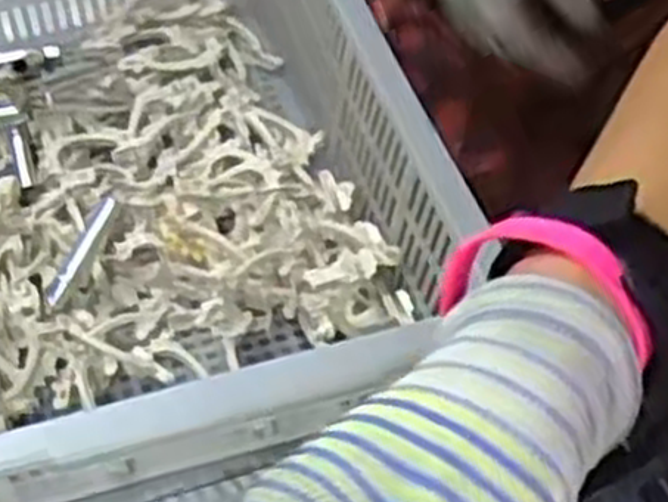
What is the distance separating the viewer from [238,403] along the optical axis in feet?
1.964

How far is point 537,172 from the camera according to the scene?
3.521 feet

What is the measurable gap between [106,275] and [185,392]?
0.668 feet

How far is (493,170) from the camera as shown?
1.068 meters

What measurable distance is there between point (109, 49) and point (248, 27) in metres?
0.116

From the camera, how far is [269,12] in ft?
3.097

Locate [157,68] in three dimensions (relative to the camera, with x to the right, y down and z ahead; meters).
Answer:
(-0.143, -0.146, 0.902)

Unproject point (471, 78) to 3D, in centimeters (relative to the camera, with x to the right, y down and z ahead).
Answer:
(11.5, -14.6, 99.6)

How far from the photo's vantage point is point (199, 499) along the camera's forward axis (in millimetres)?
720

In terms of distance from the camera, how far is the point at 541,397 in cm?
27.7

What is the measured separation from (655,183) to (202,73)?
56.3 cm

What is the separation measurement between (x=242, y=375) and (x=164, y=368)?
0.154 metres

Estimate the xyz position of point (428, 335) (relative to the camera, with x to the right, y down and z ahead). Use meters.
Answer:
(0.051, 0.047, 0.635)

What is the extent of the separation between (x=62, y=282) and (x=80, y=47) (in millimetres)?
263

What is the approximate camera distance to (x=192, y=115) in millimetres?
865

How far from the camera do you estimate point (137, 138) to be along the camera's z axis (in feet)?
2.776

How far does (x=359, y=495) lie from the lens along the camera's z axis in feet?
0.829

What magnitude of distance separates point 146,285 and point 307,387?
0.714 ft
